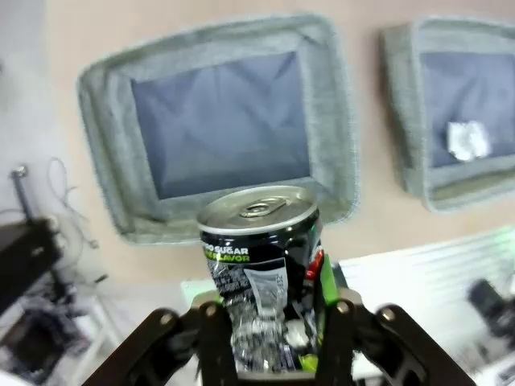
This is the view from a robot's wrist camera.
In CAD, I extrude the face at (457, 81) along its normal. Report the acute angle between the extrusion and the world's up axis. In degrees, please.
1 degree
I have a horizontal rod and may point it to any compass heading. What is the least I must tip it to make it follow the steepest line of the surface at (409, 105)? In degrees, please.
80 degrees
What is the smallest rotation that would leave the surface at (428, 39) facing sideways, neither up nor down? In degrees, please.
68 degrees
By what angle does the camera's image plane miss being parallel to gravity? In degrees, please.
71 degrees
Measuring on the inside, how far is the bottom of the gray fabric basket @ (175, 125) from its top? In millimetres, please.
70 mm
